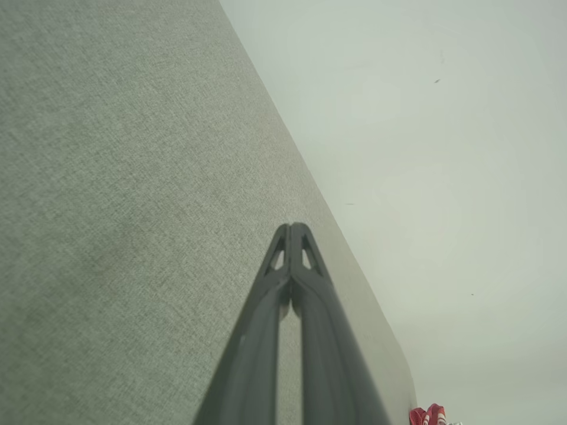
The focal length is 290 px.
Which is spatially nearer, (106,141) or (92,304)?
(92,304)

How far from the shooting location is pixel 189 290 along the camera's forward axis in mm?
184

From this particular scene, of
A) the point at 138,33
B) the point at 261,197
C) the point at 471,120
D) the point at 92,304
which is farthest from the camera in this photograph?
the point at 471,120

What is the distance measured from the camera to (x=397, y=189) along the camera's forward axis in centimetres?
63.9

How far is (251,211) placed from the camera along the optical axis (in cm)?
28.2

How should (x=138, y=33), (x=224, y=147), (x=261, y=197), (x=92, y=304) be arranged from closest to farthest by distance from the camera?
(x=92, y=304)
(x=138, y=33)
(x=224, y=147)
(x=261, y=197)

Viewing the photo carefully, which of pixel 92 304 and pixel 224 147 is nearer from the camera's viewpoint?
pixel 92 304

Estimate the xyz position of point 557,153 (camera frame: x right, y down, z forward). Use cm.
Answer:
(54.3, -11.7, 54.2)

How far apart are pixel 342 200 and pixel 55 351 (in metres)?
0.609

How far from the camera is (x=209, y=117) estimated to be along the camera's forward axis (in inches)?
10.83

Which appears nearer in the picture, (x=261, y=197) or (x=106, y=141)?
(x=106, y=141)

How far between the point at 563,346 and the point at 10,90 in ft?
4.072

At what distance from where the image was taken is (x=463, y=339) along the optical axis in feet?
2.723

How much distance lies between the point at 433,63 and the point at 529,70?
165mm

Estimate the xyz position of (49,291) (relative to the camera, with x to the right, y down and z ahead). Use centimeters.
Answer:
(-10.4, 3.5, 12.4)

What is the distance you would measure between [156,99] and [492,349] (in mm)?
1085

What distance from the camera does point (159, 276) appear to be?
0.170 metres

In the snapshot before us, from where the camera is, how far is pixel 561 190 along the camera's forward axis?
1.888ft

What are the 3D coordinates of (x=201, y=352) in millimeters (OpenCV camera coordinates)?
(-52, 88, 177)

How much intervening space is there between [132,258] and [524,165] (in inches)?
28.32

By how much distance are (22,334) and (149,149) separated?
127mm

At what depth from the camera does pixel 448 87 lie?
1.742 feet

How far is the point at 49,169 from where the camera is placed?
5.47 inches
